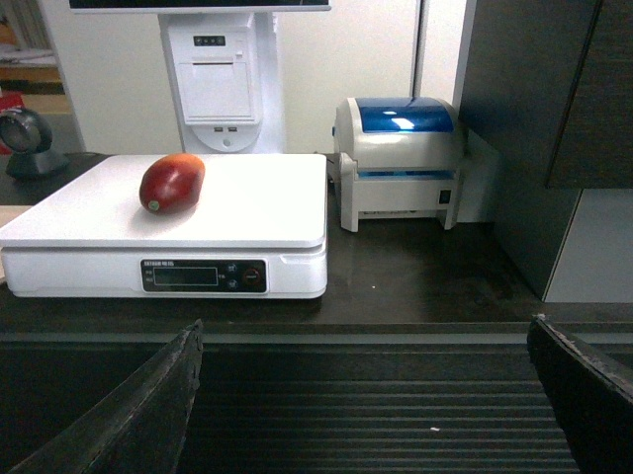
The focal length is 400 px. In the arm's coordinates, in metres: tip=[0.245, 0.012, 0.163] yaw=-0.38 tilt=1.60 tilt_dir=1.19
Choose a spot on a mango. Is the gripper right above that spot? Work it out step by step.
Mango: at (170, 182)
Where the gripper would land: below the picture
Offset right in the picture ≈ -0.173 m
Offset up in the picture ≈ 0.319 m
Picture right, in the arm's axes = (cos(yaw), sin(yaw)) = (cos(-0.38), sin(-0.38)) = (0.929, -0.371)
Picture up, in the arm's axes = (-sin(yaw), cos(yaw)) = (0.371, 0.929)
Move = offset right × picture right + offset up × picture up = -0.173 × (0.929, -0.371) + 0.319 × (0.371, 0.929) = (-0.042, 0.361) m
Goal = tip + move = (0.245, 0.012) + (-0.042, 0.361) = (0.203, 0.373) m
Length of the move = √((-0.042)² + 0.361²) = 0.363 m
Lined up (within 0.02 m)? 0.363 ≥ 0.02, so no
